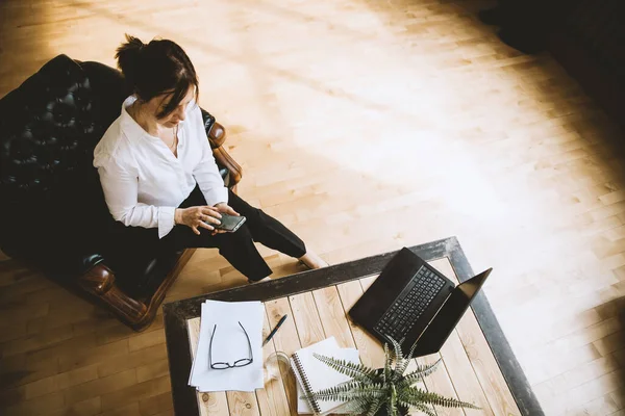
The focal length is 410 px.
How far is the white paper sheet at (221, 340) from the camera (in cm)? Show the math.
Edges: (226, 301), (226, 390)
Physical size across the view ≈ 28.7 cm
Apparent size = 390 - 301 = 89 px
Depth = focal length * physical size / apparent size = 410 * 28.7 / 89 = 132.2 cm
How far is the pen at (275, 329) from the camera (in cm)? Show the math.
Edges: (287, 314), (262, 346)
Physical size across the view ≈ 13.5 cm
Apparent size = sqrt((287 - 262)^2 + (346 - 314)^2) = 41 px
Depth = focal length * physical size / apparent size = 410 * 13.5 / 41 = 135.0 cm
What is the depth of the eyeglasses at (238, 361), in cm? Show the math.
Edges: (238, 321), (238, 368)
Physical size across the view ≈ 14.7 cm
Apparent size = 368 - 321 = 47 px
Depth = focal length * physical size / apparent size = 410 * 14.7 / 47 = 128.2 cm
